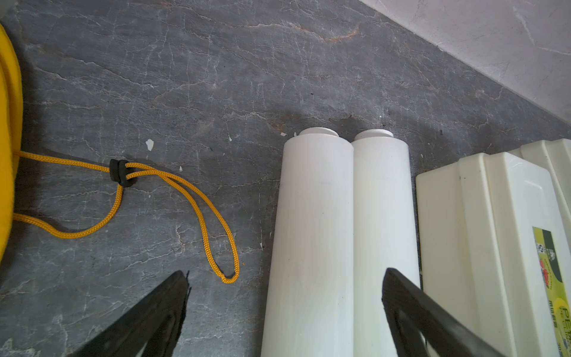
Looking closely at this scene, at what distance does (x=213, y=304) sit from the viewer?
0.165m

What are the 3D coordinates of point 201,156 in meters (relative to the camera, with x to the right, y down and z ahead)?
(-0.080, -0.013, 0.193)

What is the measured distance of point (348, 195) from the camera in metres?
0.164

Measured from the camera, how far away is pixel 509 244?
0.538ft

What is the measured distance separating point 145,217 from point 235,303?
0.335ft

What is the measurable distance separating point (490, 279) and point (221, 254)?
230 mm

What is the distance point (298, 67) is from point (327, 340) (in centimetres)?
26.1

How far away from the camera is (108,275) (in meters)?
0.151

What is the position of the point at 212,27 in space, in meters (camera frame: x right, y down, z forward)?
(-0.085, -0.157, 0.233)

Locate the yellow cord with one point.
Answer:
(175, 183)

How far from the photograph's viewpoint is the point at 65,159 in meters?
0.156

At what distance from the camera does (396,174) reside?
0.184 m

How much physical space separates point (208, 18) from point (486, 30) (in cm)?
47.7

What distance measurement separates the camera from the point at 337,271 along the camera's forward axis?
145mm

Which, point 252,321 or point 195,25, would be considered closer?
point 252,321

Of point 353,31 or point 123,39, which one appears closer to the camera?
point 123,39

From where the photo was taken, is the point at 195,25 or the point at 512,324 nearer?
the point at 512,324

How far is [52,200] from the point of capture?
0.152m
